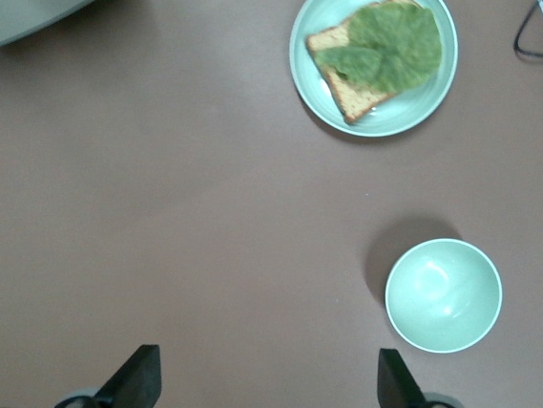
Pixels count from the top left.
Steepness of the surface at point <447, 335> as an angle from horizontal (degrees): 60 deg
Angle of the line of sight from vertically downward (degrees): 5 deg
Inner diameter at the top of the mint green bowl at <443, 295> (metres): 0.13 metres
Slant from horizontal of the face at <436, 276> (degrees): 6 deg
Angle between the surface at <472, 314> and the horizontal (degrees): 63 deg
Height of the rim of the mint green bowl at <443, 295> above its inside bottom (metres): 0.05 metres
